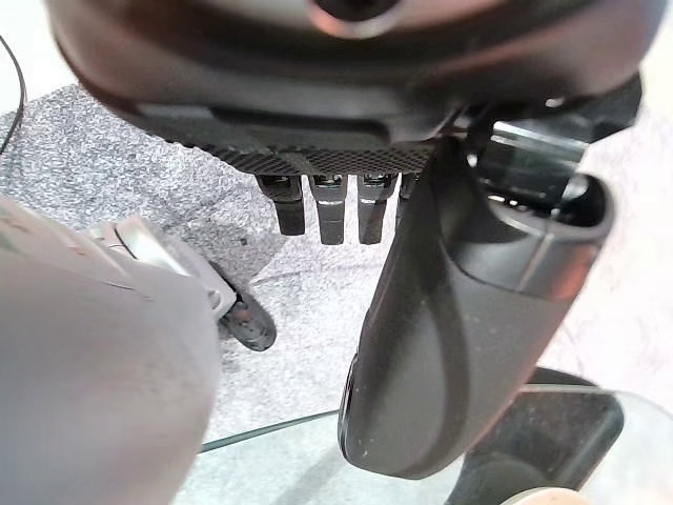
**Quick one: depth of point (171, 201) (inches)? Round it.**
20 inches

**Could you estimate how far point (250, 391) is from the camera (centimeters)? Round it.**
53 centimeters

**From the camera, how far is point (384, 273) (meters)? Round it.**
0.07 meters

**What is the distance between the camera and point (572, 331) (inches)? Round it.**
30 inches

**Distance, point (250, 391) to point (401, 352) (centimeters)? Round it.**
53 centimeters

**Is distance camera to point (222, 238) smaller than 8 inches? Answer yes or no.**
no

